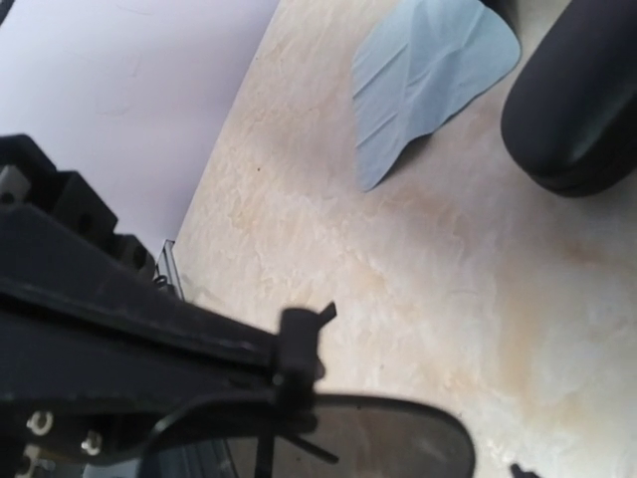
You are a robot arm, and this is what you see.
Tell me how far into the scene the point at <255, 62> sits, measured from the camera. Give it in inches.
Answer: 24.8
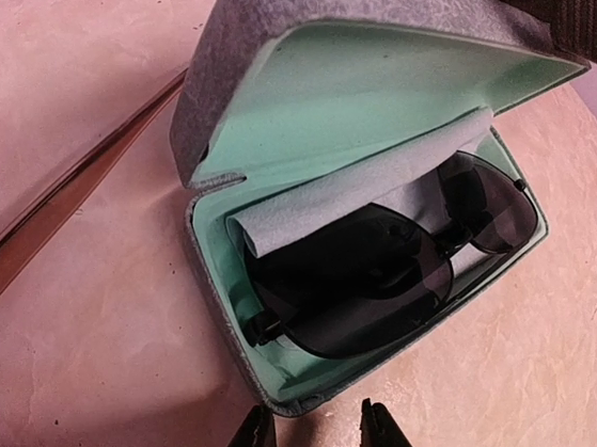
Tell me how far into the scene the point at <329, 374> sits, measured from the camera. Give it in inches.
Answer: 4.1
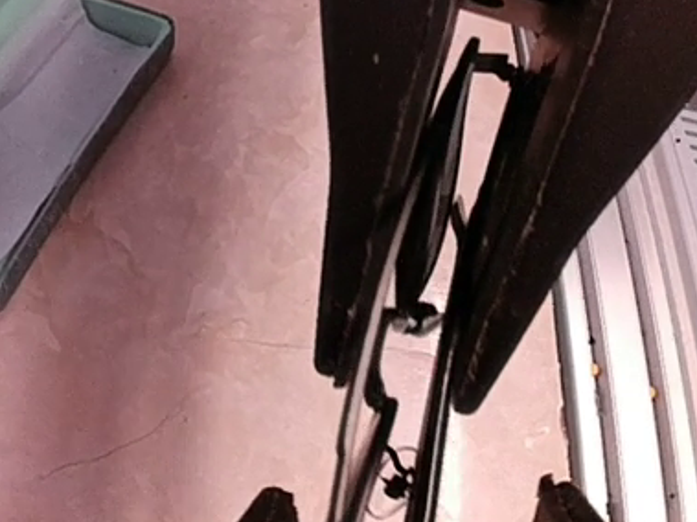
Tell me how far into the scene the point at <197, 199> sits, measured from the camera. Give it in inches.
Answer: 10.6
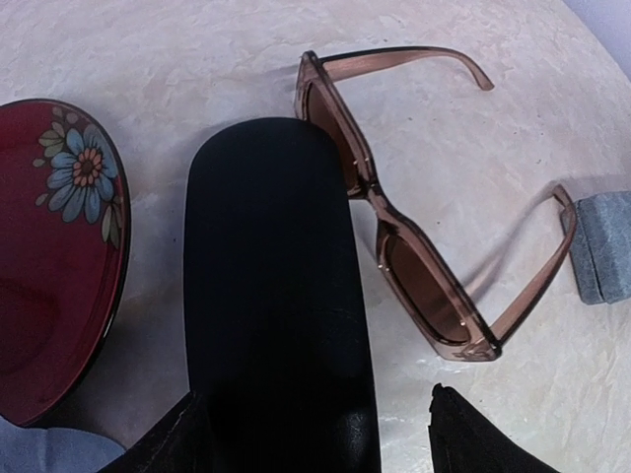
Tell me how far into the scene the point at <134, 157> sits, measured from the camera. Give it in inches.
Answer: 5.9
